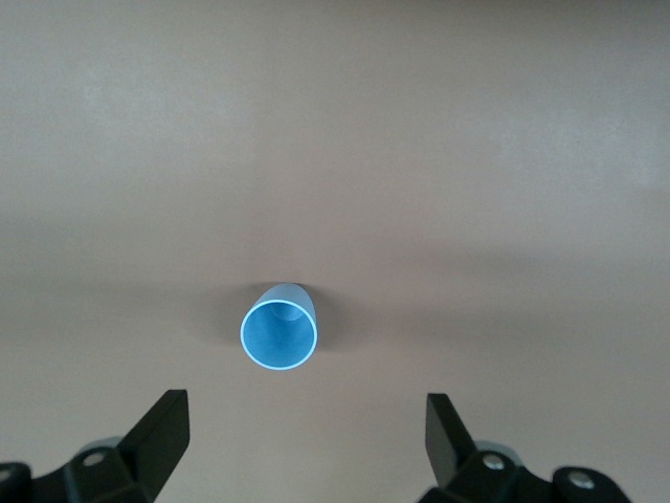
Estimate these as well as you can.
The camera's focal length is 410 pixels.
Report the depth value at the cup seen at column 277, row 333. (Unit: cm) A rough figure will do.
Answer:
Maybe 49 cm.
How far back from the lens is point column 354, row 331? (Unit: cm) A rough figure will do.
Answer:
I'd say 53 cm.
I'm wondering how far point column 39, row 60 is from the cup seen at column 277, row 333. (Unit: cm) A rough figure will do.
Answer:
Estimated: 42 cm.
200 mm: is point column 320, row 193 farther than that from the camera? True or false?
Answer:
true
